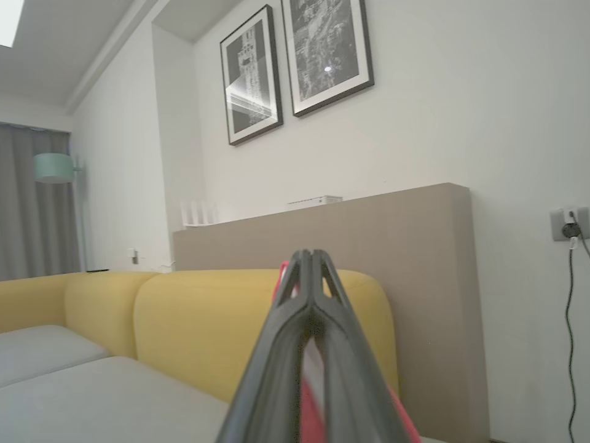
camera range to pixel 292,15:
142 centimeters
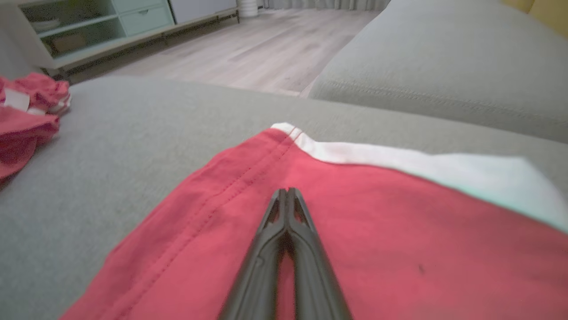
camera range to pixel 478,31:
46 centimeters
